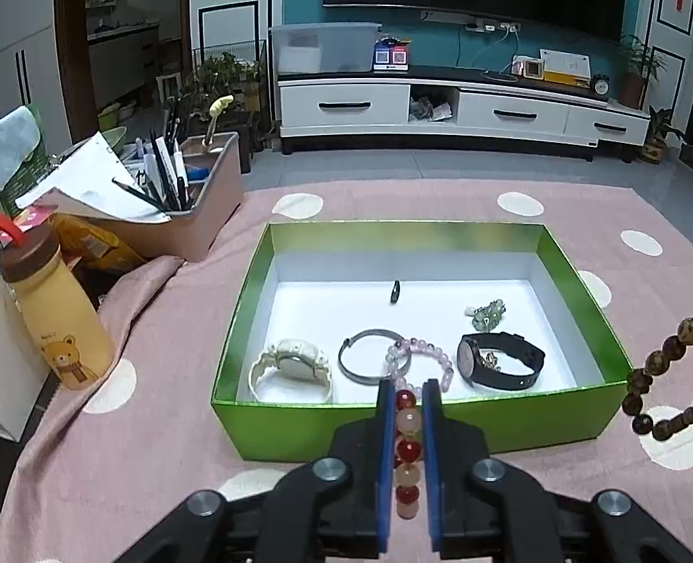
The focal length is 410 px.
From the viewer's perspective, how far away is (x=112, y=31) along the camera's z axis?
2.33m

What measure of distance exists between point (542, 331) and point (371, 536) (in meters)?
0.34

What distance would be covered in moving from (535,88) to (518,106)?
5.25 inches

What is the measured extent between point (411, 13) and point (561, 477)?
2.13 m

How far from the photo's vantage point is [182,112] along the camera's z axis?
18.82 inches

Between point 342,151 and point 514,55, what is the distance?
1.10 m

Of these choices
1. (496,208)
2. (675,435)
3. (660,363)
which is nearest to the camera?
(660,363)

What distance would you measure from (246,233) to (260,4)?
179.3 centimetres

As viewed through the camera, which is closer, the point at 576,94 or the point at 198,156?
the point at 198,156

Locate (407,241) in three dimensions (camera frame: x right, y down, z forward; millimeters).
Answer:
(58, -38, 386)

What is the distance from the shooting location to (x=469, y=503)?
0.07m

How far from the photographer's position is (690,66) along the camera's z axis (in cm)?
168.9

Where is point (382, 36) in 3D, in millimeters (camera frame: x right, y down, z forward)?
(141, -1237, 1781)

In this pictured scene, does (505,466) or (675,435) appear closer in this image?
(505,466)

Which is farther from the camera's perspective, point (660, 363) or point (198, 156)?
point (198, 156)

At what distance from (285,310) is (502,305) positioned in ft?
0.68

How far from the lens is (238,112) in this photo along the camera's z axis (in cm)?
179.2

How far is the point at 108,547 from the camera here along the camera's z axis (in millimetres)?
203

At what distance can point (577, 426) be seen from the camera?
0.24 metres

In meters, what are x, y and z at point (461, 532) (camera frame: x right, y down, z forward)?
(0.020, 0.047, 0.063)

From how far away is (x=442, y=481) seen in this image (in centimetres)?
7.6

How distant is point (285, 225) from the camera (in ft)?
1.24

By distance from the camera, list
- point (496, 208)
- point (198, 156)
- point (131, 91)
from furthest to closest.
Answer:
point (131, 91)
point (496, 208)
point (198, 156)
